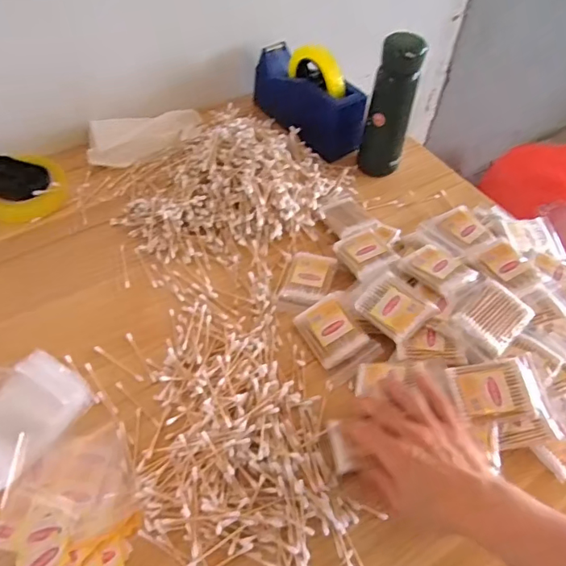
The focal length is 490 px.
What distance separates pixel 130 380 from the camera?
55.0 cm

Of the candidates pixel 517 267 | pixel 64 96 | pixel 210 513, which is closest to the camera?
pixel 210 513

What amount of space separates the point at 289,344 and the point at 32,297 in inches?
13.01

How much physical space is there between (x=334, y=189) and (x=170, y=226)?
10.00 inches

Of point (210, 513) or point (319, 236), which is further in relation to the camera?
point (319, 236)

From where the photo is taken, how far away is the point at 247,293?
629mm

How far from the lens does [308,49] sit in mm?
753

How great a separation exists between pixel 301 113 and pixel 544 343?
19.59 inches

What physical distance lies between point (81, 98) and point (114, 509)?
2.106ft

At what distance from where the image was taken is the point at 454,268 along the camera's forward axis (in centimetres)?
57.7

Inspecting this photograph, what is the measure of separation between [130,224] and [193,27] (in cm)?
37.2

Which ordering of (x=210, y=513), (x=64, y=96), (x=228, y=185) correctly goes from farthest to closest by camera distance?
(x=64, y=96)
(x=228, y=185)
(x=210, y=513)

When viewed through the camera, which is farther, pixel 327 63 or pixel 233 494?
pixel 327 63

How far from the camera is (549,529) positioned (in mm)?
363

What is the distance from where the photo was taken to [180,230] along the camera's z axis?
66.4 centimetres

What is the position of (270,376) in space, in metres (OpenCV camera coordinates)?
(-0.014, 0.102, 0.534)

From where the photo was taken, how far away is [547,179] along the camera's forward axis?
1.353 metres

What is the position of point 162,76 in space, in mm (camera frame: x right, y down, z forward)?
(-206, -354, 835)

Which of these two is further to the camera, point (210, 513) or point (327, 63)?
point (327, 63)

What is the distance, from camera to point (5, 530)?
45.5 centimetres

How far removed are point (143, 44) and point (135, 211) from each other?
1.028ft

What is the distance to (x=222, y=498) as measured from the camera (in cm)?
46.2

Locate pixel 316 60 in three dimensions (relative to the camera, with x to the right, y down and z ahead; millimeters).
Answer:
(51, -336, 739)
